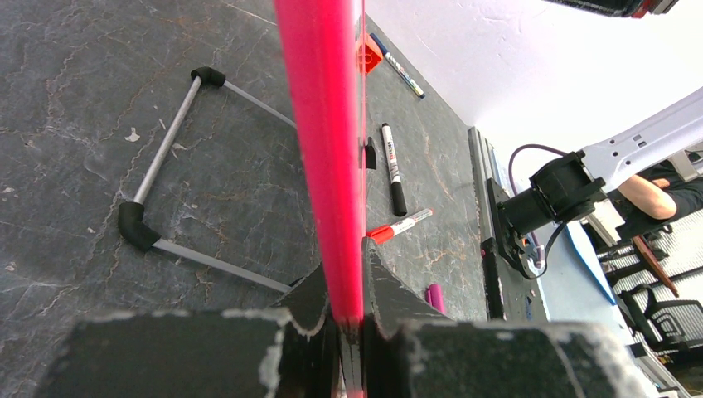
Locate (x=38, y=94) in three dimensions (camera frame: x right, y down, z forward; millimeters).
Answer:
(-160, -53, 179)

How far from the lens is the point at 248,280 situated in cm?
20.8

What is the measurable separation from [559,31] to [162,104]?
0.724 metres

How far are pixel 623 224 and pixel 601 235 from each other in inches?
3.67

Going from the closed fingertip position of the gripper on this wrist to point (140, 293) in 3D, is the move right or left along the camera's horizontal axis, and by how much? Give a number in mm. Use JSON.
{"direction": "left", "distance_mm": 98}

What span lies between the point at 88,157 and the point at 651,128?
58.8 cm

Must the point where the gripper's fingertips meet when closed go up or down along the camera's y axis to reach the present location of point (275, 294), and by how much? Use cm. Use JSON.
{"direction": "down", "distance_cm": 3.9}

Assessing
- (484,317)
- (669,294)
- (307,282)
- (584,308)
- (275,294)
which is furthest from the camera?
(669,294)

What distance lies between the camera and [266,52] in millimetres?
351

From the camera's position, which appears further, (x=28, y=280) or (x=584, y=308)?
(x=584, y=308)

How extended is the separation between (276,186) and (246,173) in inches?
0.97

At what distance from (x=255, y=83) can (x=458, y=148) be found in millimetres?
431

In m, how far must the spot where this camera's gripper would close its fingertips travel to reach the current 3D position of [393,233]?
0.182

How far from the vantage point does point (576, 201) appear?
491mm

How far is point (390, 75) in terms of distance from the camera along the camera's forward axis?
0.588 metres

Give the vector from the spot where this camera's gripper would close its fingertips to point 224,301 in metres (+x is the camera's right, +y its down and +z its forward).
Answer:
(-0.069, 0.036, 0.042)

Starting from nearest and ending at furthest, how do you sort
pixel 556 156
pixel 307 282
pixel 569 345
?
pixel 569 345
pixel 307 282
pixel 556 156

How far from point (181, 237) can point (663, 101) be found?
3.010 ft

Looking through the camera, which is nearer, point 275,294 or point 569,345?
point 569,345

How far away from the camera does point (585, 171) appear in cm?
49.3

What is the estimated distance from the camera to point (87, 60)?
0.680 feet

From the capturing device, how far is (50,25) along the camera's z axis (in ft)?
0.666

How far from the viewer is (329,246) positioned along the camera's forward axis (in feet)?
0.209

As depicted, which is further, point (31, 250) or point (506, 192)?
point (506, 192)

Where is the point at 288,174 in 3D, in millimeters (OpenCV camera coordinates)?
(-54, -20, 282)

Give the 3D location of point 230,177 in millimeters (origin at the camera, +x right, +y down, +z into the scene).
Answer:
(-85, -16, 239)

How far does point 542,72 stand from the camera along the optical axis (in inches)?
28.59
